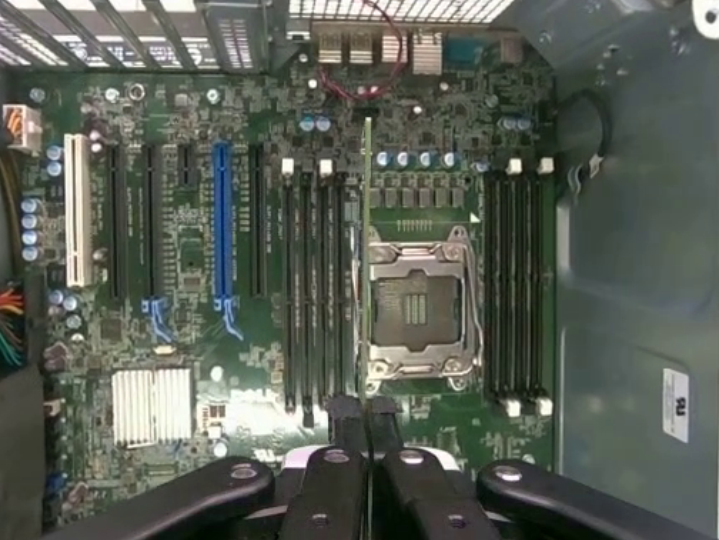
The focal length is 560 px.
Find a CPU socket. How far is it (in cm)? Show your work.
Position in the image: (427, 335)
Opposite edges: (418, 244), (425, 378)
Size in the image = √((425 − 418)² + (378 − 244)²) = 134 px
Actual size ≈ 8.4 cm
Distance from the camera = focal length × actual size ÷ size in the image = 560 × 8.4 ÷ 134 = 35.1 cm
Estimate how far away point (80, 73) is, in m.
0.330
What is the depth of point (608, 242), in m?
0.311
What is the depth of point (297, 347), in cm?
34.4
